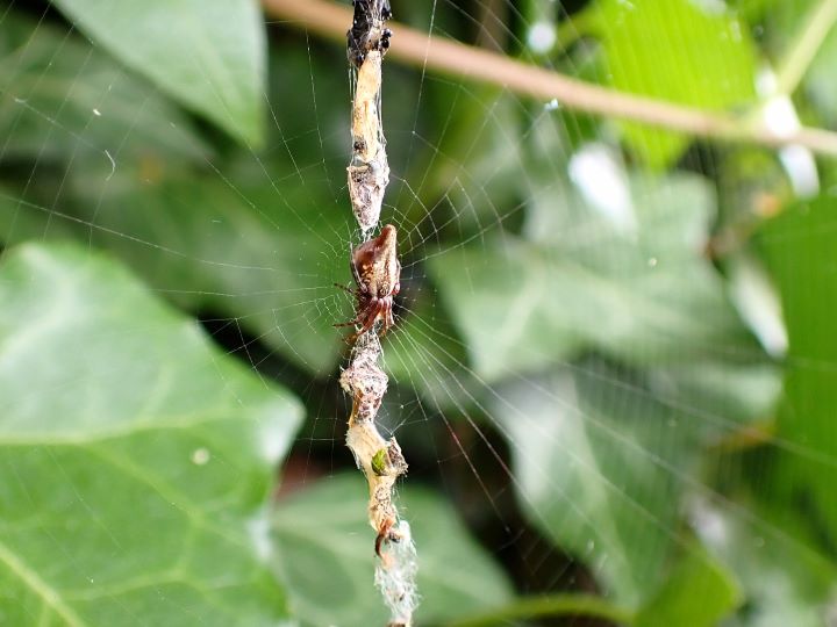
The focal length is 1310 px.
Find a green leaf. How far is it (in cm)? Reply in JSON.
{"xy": [593, 283], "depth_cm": 11.4}
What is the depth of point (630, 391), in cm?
11.8
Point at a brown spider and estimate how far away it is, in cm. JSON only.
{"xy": [374, 281], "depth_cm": 8.5}
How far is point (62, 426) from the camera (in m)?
0.080
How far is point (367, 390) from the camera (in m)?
0.083
